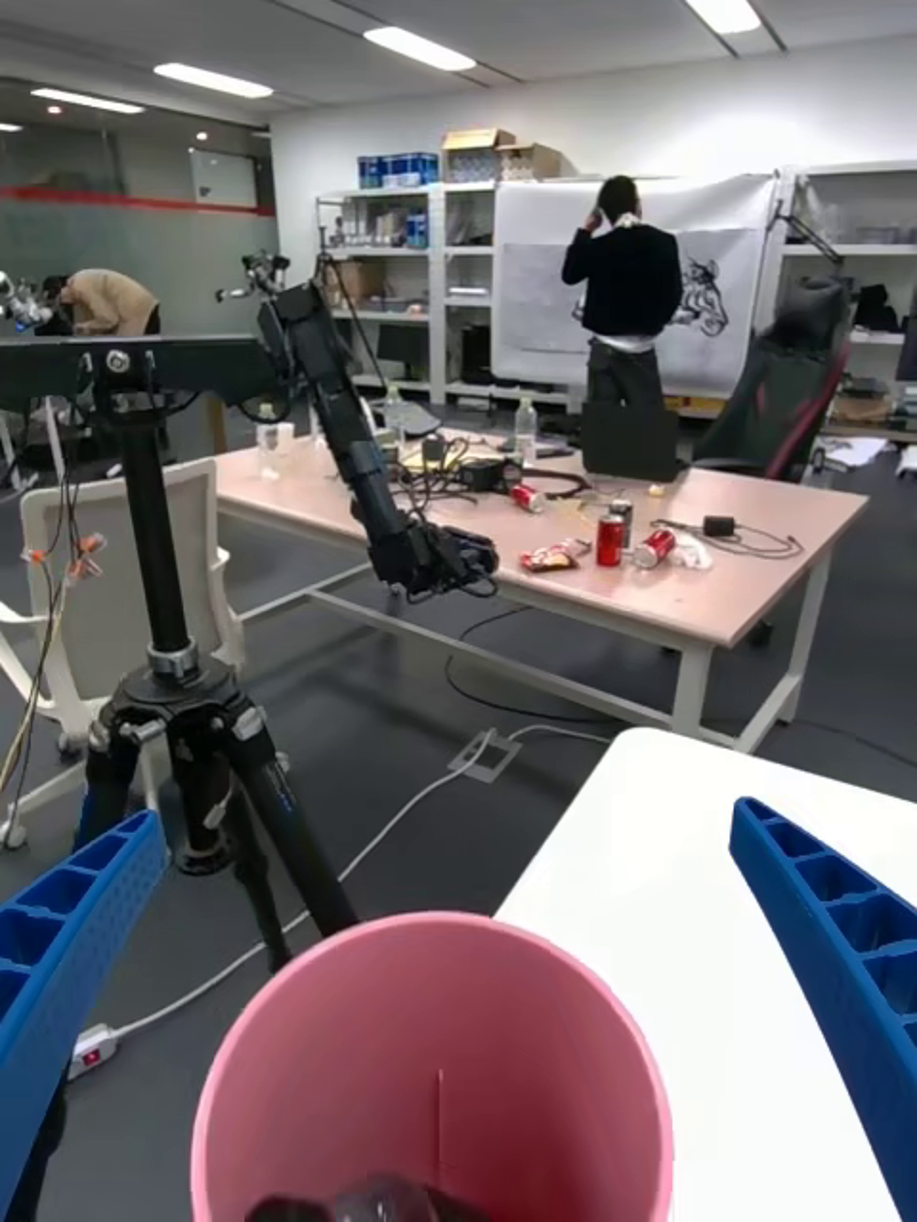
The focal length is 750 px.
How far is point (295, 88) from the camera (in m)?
6.435
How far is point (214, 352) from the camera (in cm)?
58.0
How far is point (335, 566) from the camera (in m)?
3.561
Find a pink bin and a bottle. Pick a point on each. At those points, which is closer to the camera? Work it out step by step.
Pink bin: at (497, 1072), depth ≈ 35.0 cm
Bottle: at (526, 422), depth ≈ 230.8 cm
Compare the depths: 35.0 < 230.8
Answer: pink bin
